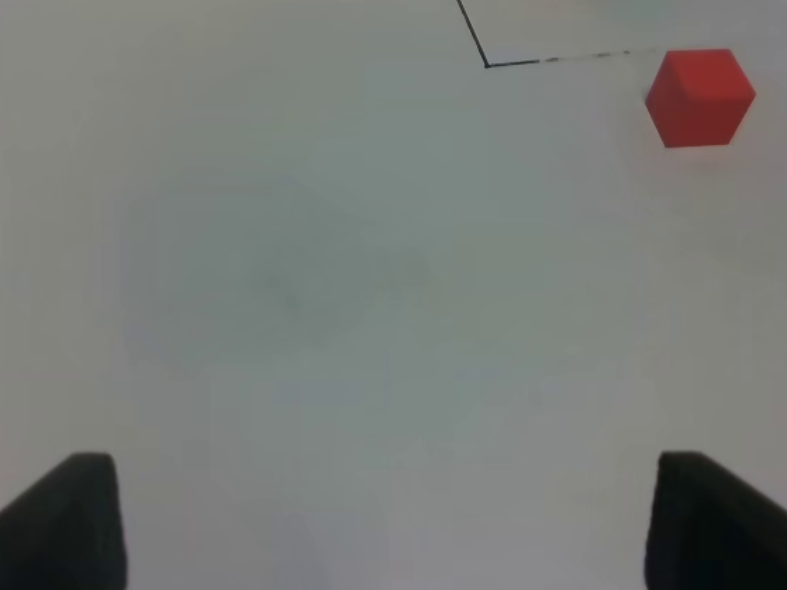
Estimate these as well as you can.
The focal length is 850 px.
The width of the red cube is 5.9 cm.
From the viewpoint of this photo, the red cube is 47.5 cm away.
